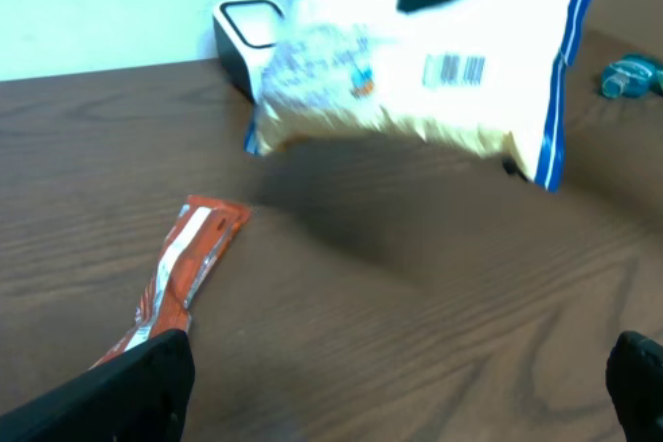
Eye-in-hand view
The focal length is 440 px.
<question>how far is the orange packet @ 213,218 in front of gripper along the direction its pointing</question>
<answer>About 9.6 inches, forward only.</answer>
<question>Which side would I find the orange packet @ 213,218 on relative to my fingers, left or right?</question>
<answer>Left, that's it.</answer>
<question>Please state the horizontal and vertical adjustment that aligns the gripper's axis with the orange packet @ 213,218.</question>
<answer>Go 5.9 inches to the left and 3.9 inches down.</answer>
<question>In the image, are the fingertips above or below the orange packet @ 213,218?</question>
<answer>The fingertips appear below the orange packet @ 213,218 in the image.</answer>
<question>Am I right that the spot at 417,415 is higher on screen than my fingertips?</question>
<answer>No.</answer>
